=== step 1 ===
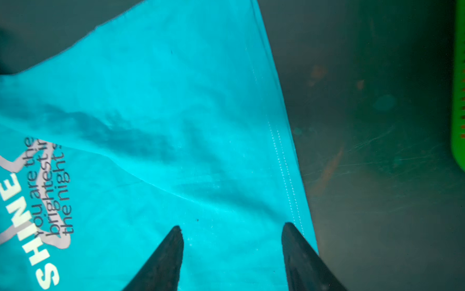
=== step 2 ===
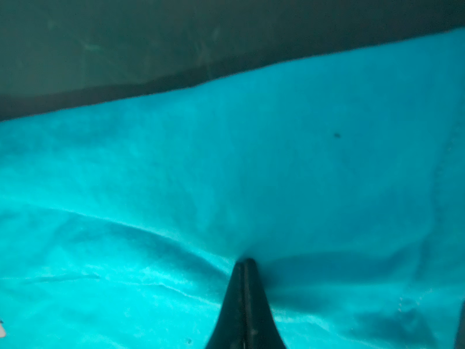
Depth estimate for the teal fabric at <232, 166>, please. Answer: ~7.8 cm
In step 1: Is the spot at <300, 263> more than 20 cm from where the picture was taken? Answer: no
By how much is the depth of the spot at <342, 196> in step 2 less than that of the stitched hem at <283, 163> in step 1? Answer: 11.1 cm
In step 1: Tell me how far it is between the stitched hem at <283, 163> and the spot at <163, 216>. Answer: ~14.3 cm
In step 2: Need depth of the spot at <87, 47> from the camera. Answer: ~7.3 cm
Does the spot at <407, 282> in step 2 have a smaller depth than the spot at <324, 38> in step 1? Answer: yes
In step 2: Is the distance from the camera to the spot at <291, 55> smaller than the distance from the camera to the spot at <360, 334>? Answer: yes
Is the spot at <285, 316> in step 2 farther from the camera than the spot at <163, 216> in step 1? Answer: no
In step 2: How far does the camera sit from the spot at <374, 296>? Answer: ~8.5 cm
